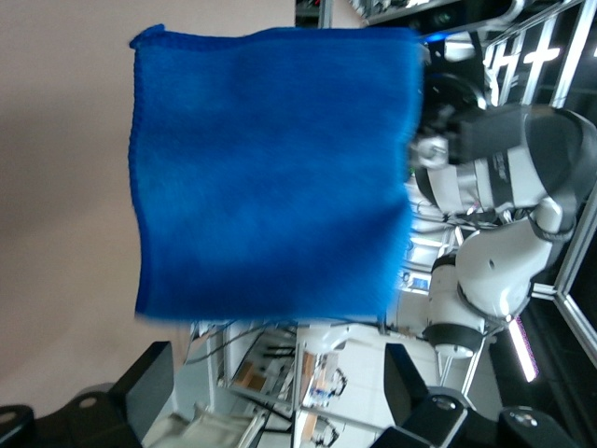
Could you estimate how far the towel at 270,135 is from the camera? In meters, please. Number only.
0.127
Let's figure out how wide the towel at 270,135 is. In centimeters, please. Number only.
9.8
